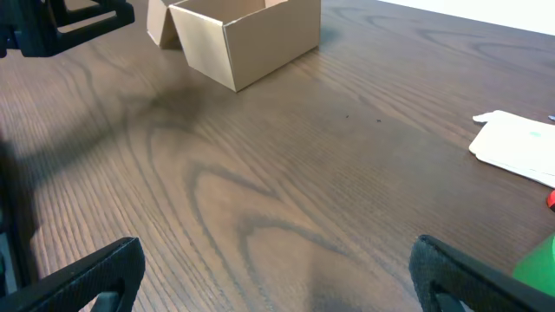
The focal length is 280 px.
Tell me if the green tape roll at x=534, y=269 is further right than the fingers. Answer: yep
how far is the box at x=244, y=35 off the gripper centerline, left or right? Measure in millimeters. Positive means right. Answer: -43
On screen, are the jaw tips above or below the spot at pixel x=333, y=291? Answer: above
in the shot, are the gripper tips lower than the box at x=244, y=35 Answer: yep
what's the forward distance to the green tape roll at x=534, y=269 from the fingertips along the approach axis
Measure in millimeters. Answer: 67
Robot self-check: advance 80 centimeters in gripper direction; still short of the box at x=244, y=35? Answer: nope
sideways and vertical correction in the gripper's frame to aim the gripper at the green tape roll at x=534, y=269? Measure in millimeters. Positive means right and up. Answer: 173, -77
